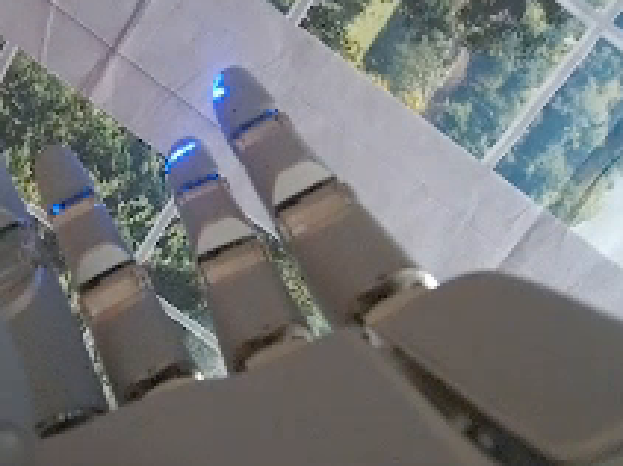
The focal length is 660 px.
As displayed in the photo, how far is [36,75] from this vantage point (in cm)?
55.5

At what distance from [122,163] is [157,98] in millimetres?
64

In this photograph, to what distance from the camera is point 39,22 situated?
543 mm

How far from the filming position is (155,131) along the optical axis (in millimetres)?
576

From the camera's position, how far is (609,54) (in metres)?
0.59

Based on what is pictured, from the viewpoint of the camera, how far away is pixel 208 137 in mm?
579

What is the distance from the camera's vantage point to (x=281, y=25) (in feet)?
1.84

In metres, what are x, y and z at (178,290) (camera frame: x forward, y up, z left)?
(0.620, -0.051, 0.130)

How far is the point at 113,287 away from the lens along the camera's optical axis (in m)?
0.13

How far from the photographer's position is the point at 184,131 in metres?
0.58

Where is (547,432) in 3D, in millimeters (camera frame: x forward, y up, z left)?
(68, -17, -21)

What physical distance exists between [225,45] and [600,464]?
532 millimetres

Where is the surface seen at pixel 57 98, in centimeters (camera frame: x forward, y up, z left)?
(56.2, 11.2, 23.1)

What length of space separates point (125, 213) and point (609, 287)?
0.42 metres

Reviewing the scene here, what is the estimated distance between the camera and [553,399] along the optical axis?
7.2 centimetres
